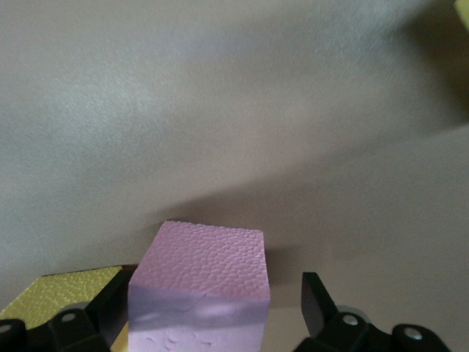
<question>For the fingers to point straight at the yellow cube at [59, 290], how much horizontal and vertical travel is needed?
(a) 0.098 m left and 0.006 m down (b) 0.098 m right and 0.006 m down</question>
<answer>a</answer>
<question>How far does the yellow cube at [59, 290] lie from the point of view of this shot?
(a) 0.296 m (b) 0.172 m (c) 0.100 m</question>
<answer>b</answer>
